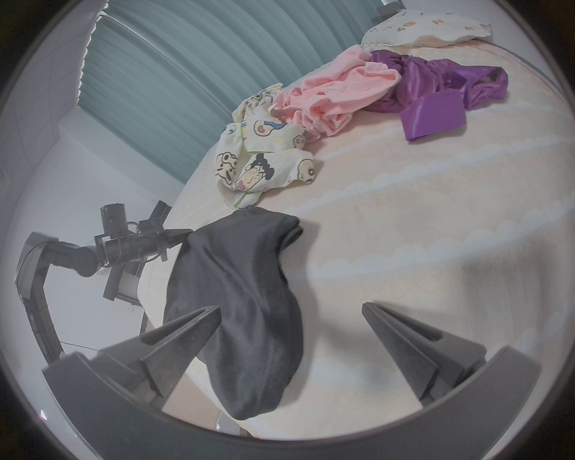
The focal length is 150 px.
Point (354, 199) is at a depth of 0.141 m.
Point (225, 184) is at a depth of 0.207 m.
Point (337, 231) is at a depth of 0.138 m.
Point (221, 105) is at a depth of 1.221 m.
Point (337, 242) is at a depth of 0.132 m.
Point (379, 221) is at a depth of 0.116 m.
Straight-line distance, point (337, 231) to point (337, 242): 0.012 m.
From the viewpoint of this photo, point (363, 155) is 0.158 m away.
